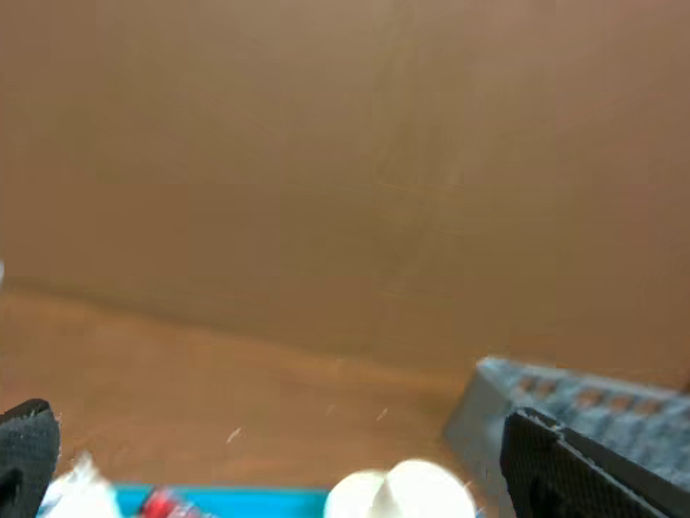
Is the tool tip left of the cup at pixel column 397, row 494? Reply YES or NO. YES
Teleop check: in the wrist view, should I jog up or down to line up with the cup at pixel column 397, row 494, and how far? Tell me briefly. Target offset 0.20 m down.
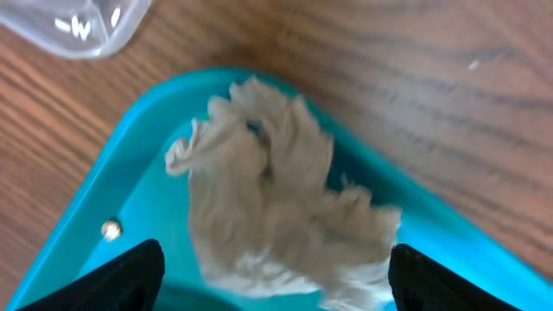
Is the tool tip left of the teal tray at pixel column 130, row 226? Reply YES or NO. NO
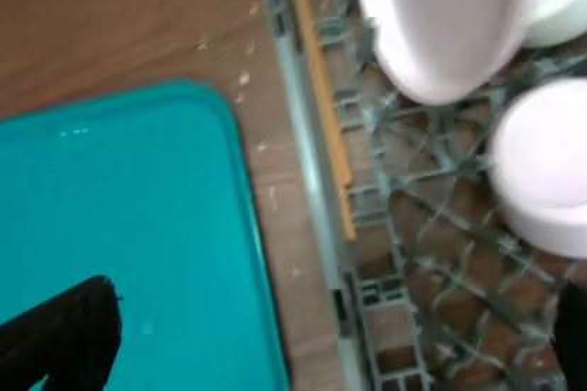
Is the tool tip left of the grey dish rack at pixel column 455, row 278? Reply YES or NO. YES
